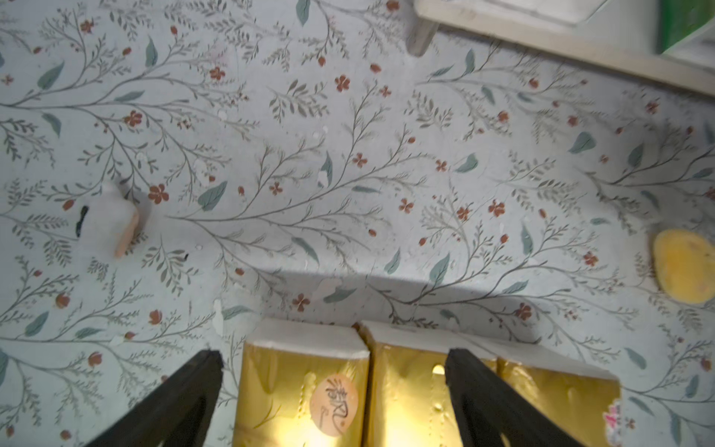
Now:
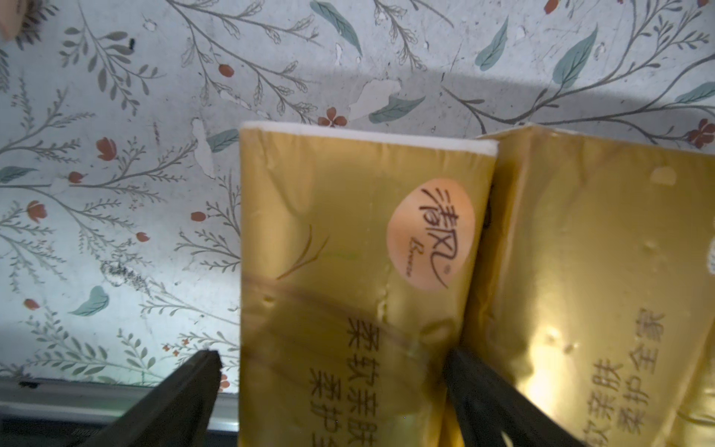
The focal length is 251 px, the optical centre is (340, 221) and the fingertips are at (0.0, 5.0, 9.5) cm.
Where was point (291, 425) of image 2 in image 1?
out of view
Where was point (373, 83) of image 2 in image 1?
[326, 280]
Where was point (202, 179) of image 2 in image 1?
[214, 337]
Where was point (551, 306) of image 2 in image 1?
[393, 442]
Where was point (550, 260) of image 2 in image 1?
[390, 416]
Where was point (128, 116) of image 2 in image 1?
[174, 296]
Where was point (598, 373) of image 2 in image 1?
out of view
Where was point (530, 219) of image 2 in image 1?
[380, 391]
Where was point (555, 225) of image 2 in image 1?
[391, 395]
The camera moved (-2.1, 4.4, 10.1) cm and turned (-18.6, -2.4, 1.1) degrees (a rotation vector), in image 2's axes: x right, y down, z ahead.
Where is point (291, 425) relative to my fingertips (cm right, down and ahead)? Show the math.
In image 1: out of view, so can't triangulate
Depth by eye ~ 8.5 cm
Right of the camera ~ -1.6 cm
Down from the camera ~ 6.5 cm
From the fingertips = (right, down, depth) - fingertips = (-1.6, 6.5, 8.5) - (0.0, 5.0, 9.5) = (-1.6, 1.5, -1.0) cm
Between the fingers? yes
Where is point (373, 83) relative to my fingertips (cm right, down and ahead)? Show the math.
In image 1: (326, 280)
Lens distortion: small, but non-square pixels can throw off triangulation
Depth by eye ~ 13.5 cm
Right of the camera ~ 1.8 cm
Down from the camera ~ -7.0 cm
From the fingertips = (right, down, depth) - fingertips = (1.8, -7.0, 13.5) - (0.0, 5.0, 9.5) = (1.8, -12.0, 4.0) cm
Between the fingers? no
